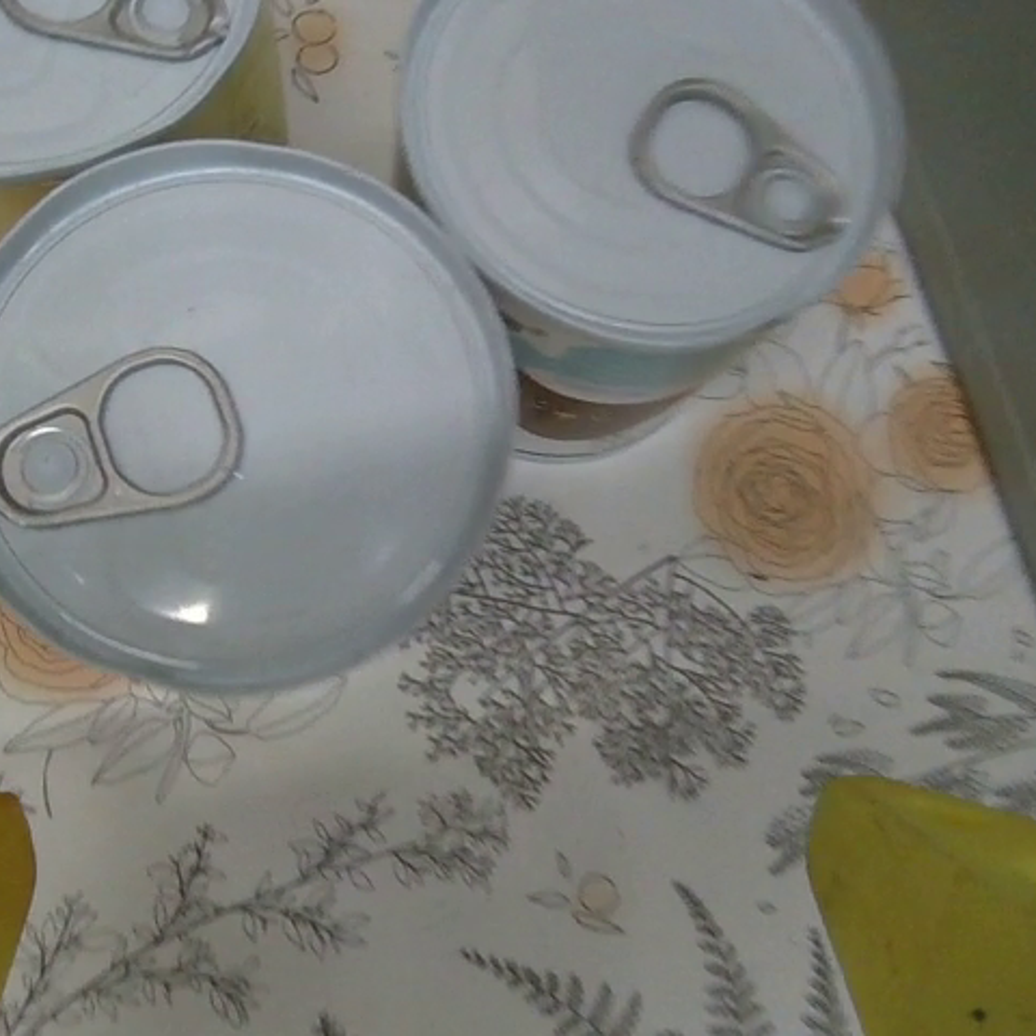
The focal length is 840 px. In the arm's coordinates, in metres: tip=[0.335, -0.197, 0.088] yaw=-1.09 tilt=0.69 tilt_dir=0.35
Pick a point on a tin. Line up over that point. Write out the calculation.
Tin: at (225, 443)
Where the gripper would land: (378, 782)
Gap right in the picture ≈ -0.023 m
Gap up in the picture ≈ 0.046 m
Picture right, in the arm's axes = (cos(yaw), sin(yaw)) = (cos(-1.09), sin(-1.09)) = (0.462, -0.887)
Picture up, in the arm's axes = (-sin(yaw), cos(yaw)) = (0.887, 0.462)
Move = gap right × picture right + gap up × picture up = -0.023 × (0.462, -0.887) + 0.046 × (0.887, 0.462) = (0.030, 0.042) m
New position = tip + move = (0.335, -0.197) + (0.030, 0.042) = (0.365, -0.155) m
Distance to move = √(0.030² + 0.042²) = 0.052 m
Lined up to begin with (within 0.02 m)? 0.052 ≥ 0.02, so no
